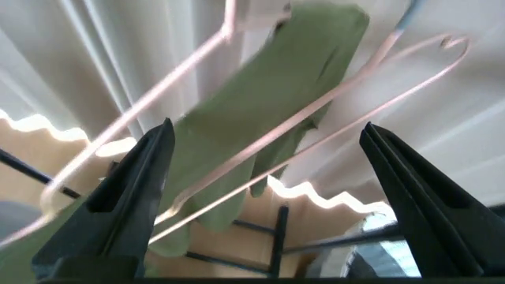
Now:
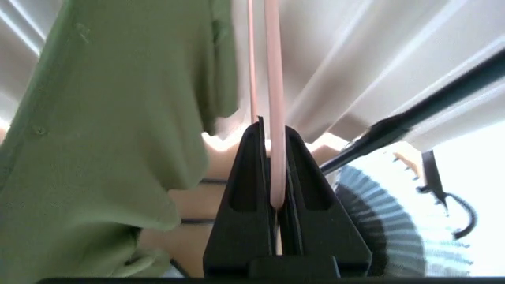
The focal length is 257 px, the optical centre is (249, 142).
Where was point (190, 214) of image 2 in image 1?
[198, 249]
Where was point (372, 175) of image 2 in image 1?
[389, 251]
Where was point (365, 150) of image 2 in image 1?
[392, 237]
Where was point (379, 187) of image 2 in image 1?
[394, 265]
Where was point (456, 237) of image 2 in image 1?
out of view
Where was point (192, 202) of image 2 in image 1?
[203, 237]
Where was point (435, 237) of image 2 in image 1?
out of view
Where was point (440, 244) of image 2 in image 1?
out of view
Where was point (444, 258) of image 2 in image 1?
out of view
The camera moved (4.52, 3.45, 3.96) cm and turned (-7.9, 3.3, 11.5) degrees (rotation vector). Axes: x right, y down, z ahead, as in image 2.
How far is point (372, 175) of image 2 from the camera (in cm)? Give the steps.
Same point in image 1: (389, 251)
Lens distortion: small
Corrected for the turn = (389, 251) rotated by (7.9, -3.3, -11.5) degrees = (380, 183)
Shift in x = 380 - 372 = 8 px, too small to triangulate
Depth ≈ 81.2 cm
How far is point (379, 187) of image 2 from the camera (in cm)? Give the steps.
Same point in image 1: (394, 265)
Lens distortion: small
Corrected for the turn = (394, 265) rotated by (7.9, -3.3, -11.5) degrees = (386, 194)
Shift in x = 386 - 379 = 7 px, too small to triangulate
Depth ≈ 82.8 cm
